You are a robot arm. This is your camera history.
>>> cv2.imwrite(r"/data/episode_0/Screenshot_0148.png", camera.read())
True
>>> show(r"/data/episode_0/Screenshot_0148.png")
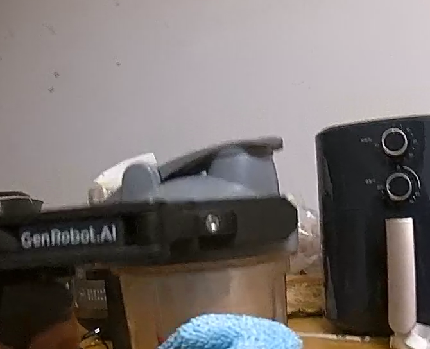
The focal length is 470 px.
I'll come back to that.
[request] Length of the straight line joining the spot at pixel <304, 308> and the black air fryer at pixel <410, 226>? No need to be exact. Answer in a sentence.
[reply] distance from the spot at pixel <304, 308> to the black air fryer at pixel <410, 226> is roughly 33 cm
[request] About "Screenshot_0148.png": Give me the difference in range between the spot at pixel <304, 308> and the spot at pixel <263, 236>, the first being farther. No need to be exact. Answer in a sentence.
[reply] Depth-wise, the spot at pixel <304, 308> exceeds the spot at pixel <263, 236> by 60 cm.
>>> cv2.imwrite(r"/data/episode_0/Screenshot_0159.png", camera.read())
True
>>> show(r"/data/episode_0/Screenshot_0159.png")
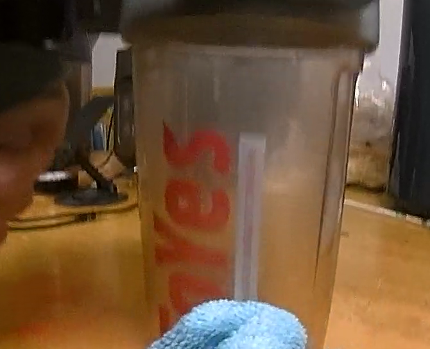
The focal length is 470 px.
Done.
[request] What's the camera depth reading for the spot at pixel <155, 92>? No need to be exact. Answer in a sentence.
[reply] The distance between the lens and the spot at pixel <155, 92> is 15 cm.
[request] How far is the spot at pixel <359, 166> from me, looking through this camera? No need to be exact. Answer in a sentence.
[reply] The camera depth at the spot at pixel <359, 166> is 79 cm.
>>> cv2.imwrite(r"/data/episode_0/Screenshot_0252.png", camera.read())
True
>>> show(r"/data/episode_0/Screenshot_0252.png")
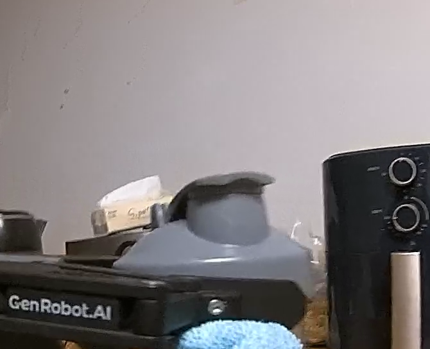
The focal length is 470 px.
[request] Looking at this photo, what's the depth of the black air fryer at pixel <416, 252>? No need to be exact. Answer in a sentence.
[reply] In camera coordinates, the black air fryer at pixel <416, 252> has a depth of 50 cm.
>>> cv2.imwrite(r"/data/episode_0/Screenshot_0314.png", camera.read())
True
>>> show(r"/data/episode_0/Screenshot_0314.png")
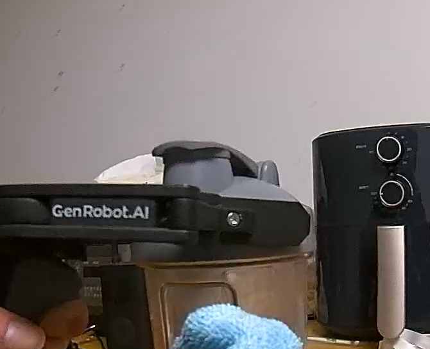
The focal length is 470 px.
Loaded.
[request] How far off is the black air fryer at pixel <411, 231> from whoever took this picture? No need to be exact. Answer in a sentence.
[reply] Measured from the camera, the black air fryer at pixel <411, 231> is 57 cm away.
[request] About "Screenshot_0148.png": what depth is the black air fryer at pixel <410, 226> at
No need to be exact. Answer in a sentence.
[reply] The black air fryer at pixel <410, 226> sits 52 cm from the camera.
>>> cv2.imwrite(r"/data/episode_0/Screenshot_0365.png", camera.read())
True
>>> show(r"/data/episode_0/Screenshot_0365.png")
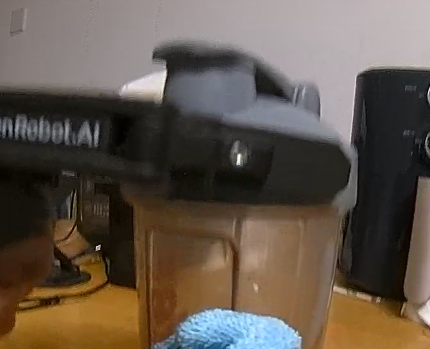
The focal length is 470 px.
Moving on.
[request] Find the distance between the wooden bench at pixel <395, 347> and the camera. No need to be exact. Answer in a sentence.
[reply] The wooden bench at pixel <395, 347> lies at roughly 41 cm from the camera.
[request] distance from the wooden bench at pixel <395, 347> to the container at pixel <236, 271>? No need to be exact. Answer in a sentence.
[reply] The real-world distance between the wooden bench at pixel <395, 347> and the container at pixel <236, 271> is approximately 32 cm.
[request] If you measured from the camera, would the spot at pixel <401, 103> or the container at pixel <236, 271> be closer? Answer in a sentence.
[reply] Of the container at pixel <236, 271> and the spot at pixel <401, 103>, the one nearer the lens is the container at pixel <236, 271>.
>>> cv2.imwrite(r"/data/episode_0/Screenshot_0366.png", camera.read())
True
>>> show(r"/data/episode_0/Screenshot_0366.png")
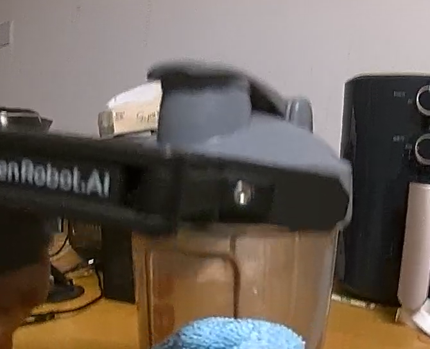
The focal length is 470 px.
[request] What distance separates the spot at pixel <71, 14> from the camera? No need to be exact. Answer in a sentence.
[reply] Along the camera's viewing axis, the spot at pixel <71, 14> is 145 cm out.
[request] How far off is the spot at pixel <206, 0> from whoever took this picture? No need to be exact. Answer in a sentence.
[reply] The spot at pixel <206, 0> has a depth from the camera of 120 cm.
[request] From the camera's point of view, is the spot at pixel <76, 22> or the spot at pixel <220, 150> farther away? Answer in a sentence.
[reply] When the spot at pixel <220, 150> and the spot at pixel <76, 22> are compared by camera distance, the farther is the spot at pixel <76, 22>.
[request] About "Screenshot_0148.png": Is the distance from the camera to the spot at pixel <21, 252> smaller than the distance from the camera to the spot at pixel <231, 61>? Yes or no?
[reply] Yes
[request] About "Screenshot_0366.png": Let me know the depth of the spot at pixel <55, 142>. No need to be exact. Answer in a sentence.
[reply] The spot at pixel <55, 142> has a depth from the camera of 10 cm.
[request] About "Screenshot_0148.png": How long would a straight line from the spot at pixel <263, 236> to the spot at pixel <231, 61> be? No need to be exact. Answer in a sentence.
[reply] The distance from the spot at pixel <263, 236> to the spot at pixel <231, 61> is 107 cm.
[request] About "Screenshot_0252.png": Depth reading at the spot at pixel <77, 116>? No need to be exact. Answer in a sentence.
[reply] The estimated depth of the spot at pixel <77, 116> from the camera is 148 cm.
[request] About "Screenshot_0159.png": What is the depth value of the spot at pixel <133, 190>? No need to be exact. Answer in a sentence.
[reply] In camera coordinates, the spot at pixel <133, 190> has a depth of 64 cm.
